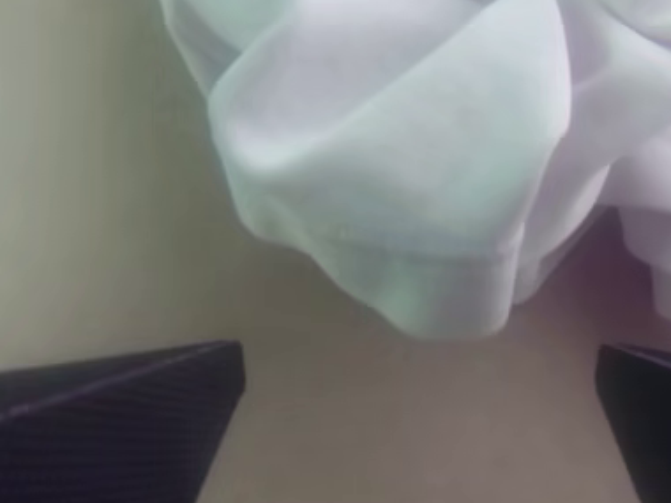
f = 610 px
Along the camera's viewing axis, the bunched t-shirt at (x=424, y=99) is 4.0 inches out.
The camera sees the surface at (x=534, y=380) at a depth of 6.4 inches.
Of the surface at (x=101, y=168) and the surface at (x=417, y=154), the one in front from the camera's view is the surface at (x=417, y=154).
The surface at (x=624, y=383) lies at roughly 3.7 inches from the camera.
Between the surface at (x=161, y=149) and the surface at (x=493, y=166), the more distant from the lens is the surface at (x=161, y=149).
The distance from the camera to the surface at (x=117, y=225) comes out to 7.5 inches.
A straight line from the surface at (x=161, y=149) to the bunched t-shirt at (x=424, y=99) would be 4.8 inches long.
